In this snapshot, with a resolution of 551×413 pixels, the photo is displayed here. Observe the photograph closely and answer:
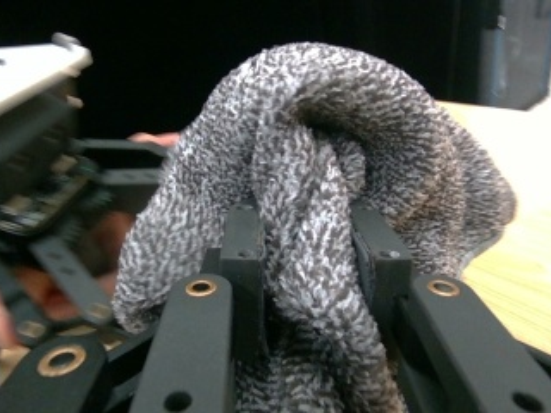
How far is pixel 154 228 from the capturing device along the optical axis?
0.301ft

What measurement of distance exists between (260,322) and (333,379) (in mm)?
20

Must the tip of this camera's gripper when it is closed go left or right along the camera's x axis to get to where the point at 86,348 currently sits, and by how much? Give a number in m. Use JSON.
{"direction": "left", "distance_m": 0.038}

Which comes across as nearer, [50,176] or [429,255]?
[429,255]

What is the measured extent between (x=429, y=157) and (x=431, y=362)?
4.8cm

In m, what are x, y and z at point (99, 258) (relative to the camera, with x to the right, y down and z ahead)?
(-0.094, 0.028, 0.197)

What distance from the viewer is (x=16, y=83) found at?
0.130m

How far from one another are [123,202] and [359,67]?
134 mm

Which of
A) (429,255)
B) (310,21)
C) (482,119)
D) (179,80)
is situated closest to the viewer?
(429,255)

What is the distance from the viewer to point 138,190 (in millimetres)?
174

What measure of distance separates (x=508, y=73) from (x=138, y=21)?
146.0 centimetres

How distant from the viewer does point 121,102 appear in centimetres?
93.1

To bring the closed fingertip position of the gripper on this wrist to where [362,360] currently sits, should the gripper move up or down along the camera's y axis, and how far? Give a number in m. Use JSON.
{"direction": "down", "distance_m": 0.024}

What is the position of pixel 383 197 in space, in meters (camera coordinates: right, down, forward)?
(0.028, -0.002, 0.097)

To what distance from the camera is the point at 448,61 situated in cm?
122.8

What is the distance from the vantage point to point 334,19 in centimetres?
131.7

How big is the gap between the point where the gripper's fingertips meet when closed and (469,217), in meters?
0.053

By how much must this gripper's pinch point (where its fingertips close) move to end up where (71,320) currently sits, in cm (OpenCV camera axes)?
(-8.0, 3.4, 1.9)

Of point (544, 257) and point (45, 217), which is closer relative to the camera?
point (45, 217)

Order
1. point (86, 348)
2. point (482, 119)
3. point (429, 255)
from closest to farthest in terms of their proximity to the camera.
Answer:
1. point (86, 348)
2. point (429, 255)
3. point (482, 119)

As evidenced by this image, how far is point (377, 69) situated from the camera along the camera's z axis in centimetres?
8.5

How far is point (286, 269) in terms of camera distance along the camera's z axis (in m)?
0.081

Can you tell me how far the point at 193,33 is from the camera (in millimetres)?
1012

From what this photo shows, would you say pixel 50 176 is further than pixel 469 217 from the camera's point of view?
Yes

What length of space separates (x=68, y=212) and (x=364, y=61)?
0.141 m

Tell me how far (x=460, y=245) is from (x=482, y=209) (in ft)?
0.043

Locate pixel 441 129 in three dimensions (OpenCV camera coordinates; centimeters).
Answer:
(4.0, -1.8, 9.0)
